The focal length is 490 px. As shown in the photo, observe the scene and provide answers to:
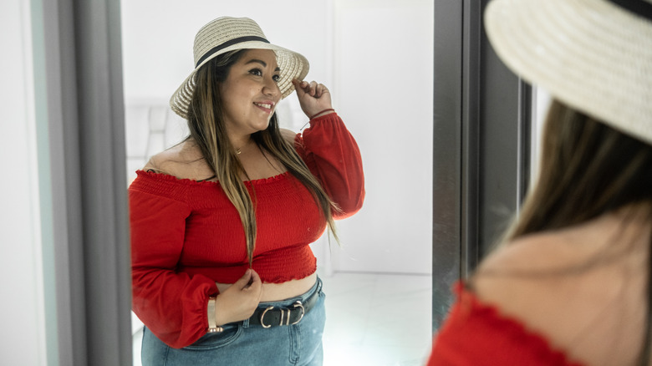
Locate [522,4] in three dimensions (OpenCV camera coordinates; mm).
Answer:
(180, -163, 450)

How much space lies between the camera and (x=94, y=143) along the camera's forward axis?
68 centimetres

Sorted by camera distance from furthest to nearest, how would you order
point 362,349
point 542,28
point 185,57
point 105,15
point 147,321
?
point 362,349, point 185,57, point 147,321, point 105,15, point 542,28

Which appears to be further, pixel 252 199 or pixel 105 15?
pixel 252 199

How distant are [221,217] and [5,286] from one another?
0.45 meters

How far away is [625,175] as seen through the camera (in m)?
0.38

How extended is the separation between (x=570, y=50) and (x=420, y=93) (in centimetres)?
80

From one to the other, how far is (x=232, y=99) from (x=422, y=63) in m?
0.46

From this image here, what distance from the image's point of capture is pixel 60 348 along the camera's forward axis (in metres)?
0.65

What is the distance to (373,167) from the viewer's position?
1281 millimetres

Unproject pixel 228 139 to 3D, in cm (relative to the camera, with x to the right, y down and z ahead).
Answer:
(-23, -10, 115)

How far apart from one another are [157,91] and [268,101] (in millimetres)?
257

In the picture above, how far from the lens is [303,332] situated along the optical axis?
109cm

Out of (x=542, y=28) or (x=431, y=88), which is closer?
(x=542, y=28)

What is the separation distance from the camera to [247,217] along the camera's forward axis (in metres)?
1.03

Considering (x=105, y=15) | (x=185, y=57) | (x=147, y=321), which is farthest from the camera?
(x=185, y=57)

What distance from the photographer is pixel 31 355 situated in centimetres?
63

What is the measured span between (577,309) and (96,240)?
61 centimetres

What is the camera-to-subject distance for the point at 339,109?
4.30 ft

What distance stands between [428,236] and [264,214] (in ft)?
1.35

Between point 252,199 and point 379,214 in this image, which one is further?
point 379,214

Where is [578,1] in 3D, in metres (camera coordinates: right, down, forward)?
(0.21, -0.15, 0.40)

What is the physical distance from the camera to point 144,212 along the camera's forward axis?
36.0 inches
